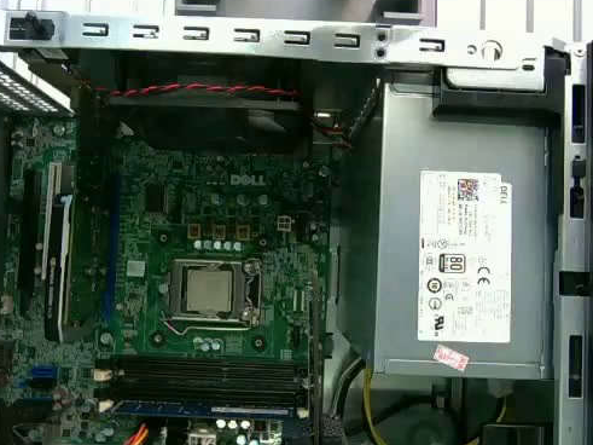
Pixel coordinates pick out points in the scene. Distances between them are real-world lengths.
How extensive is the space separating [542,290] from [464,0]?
0.277 meters

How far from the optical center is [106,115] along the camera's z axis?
0.330 m

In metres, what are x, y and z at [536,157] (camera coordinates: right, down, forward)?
(0.111, -0.030, 0.226)

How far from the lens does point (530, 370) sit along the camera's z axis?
0.217 meters

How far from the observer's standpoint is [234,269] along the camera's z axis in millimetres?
350

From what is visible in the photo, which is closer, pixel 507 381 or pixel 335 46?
pixel 335 46

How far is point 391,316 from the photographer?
0.713 ft

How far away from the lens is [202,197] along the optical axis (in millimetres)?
360

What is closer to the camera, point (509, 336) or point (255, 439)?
point (509, 336)

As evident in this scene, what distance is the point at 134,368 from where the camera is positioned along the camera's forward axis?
34.2 cm

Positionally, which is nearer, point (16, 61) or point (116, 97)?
point (116, 97)

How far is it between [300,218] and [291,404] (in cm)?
13.5

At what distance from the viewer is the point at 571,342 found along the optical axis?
8.27 inches

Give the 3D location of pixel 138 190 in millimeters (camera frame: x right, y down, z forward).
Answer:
(-119, -24, 359)

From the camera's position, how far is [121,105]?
8.78 inches

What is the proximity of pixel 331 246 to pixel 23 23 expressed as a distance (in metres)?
0.237

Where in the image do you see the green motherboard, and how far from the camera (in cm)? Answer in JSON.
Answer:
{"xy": [199, 223], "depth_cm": 35.7}

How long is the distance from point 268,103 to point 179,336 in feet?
0.665
